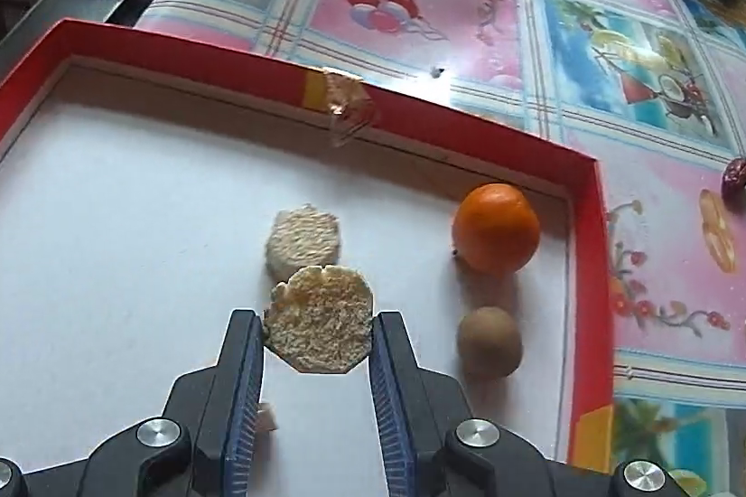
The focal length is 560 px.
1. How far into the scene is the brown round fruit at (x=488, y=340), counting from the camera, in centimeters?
The camera is 17.7 cm from the brown round fruit at (x=488, y=340).
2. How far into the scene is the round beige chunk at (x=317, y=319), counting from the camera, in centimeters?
The camera is 11.7 cm from the round beige chunk at (x=317, y=319).
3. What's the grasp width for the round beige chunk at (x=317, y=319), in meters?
The round beige chunk at (x=317, y=319): about 0.023 m.
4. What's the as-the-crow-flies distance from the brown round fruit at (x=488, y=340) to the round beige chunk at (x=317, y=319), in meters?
It's about 0.087 m.
